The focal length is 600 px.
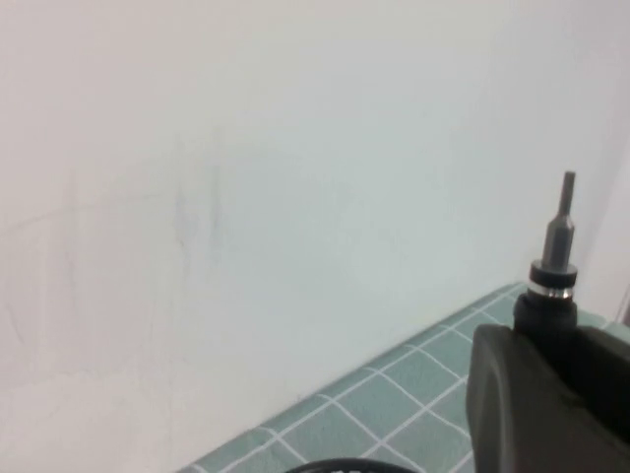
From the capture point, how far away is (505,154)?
18.26 inches

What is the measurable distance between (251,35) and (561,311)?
181 millimetres

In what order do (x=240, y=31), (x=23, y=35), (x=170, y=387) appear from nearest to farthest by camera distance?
1. (x=23, y=35)
2. (x=240, y=31)
3. (x=170, y=387)

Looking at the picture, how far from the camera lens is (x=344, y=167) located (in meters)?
0.322

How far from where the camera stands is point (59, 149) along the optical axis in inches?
8.10

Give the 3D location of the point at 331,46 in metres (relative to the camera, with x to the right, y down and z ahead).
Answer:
(0.009, -0.094, 0.279)

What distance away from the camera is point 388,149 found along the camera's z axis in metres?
0.346

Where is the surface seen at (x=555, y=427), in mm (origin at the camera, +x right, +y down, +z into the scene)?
(30, 22, 74)

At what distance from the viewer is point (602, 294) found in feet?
2.382

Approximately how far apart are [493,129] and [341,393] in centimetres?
21.7

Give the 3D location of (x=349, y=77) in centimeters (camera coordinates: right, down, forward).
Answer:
(1.9, -8.6, 29.7)

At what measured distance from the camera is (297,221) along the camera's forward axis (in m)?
0.311

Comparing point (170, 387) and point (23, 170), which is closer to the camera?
point (23, 170)

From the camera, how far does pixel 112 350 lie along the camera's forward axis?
0.256 meters

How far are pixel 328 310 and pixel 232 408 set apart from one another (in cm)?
8.1

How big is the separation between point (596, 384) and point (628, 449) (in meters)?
0.019

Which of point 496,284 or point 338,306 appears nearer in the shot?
point 338,306

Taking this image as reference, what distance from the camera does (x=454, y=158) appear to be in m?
0.407

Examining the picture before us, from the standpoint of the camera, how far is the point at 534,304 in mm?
111

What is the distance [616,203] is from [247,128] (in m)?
0.561

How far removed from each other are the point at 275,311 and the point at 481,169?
8.24 inches

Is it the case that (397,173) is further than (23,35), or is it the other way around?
(397,173)

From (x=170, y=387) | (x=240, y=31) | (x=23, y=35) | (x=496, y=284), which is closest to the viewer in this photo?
(x=23, y=35)
